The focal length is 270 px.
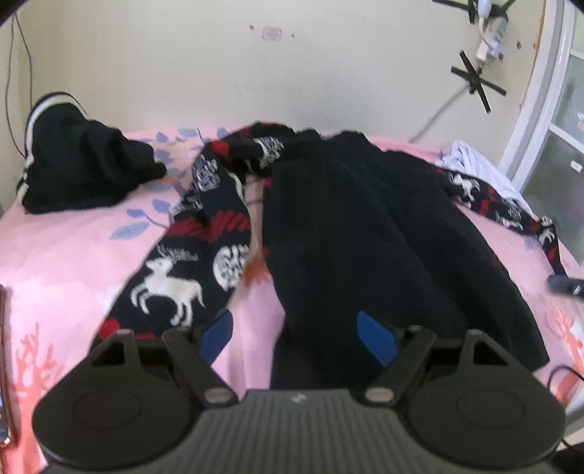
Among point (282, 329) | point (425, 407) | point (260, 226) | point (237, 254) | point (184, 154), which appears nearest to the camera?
point (425, 407)

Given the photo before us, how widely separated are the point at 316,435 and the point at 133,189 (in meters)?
0.34

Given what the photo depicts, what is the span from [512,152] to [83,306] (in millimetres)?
1027

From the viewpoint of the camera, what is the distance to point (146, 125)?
0.43 metres

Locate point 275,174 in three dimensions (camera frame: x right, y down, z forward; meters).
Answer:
(-0.031, -0.092, 0.325)

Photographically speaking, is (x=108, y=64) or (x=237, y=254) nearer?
(x=237, y=254)

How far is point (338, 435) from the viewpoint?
0.04 metres

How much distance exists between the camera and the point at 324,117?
0.51 m

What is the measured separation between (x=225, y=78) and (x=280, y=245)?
0.37 meters

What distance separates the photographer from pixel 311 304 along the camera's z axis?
20.4 cm

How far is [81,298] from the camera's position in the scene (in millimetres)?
169

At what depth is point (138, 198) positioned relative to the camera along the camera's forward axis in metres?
0.28

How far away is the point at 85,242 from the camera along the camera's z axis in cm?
21.3

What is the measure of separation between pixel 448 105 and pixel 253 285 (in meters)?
0.64

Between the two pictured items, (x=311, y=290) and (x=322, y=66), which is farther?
(x=322, y=66)

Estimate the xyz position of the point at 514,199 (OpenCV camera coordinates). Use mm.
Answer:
(486, -111, 460)

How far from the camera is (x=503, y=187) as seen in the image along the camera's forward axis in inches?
18.78
